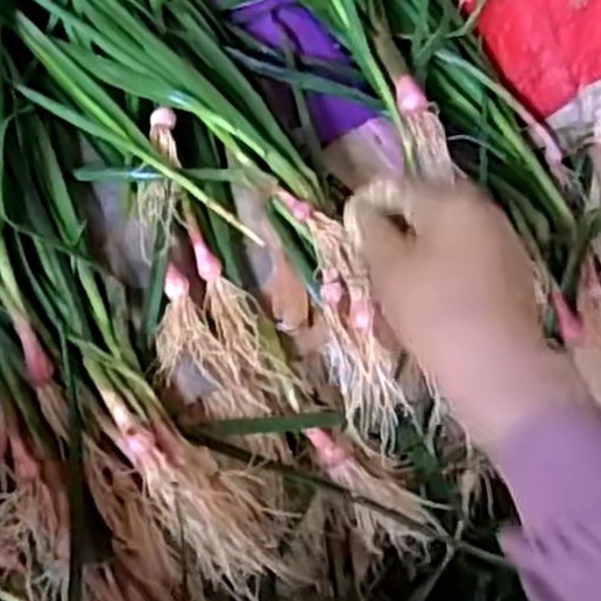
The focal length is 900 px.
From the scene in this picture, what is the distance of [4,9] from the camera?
601 mm

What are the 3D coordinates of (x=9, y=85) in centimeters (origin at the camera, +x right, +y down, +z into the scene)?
(-18.4, -13.6, 55.4)

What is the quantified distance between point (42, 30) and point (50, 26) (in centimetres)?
1.8

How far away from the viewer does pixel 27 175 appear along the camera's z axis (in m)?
0.531

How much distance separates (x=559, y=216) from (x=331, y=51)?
7.30 inches

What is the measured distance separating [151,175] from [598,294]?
11.43 inches

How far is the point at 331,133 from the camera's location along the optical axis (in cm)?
59.4

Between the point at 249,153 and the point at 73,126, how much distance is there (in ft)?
0.392

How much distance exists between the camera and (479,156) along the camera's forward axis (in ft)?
1.905

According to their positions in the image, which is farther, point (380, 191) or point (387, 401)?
point (387, 401)

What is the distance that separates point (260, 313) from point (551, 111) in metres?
0.248

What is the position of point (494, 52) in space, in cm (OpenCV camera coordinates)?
(13.2, -17.0, 62.8)

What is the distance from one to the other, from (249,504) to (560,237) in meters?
0.270

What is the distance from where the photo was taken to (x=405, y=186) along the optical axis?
438 millimetres

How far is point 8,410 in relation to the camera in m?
0.510

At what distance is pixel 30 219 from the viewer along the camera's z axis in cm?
52.7

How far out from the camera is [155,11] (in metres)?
0.593

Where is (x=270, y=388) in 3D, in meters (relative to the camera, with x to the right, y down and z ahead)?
(-0.018, 0.051, 0.526)

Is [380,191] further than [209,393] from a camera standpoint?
No

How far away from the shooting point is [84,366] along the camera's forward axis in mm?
493
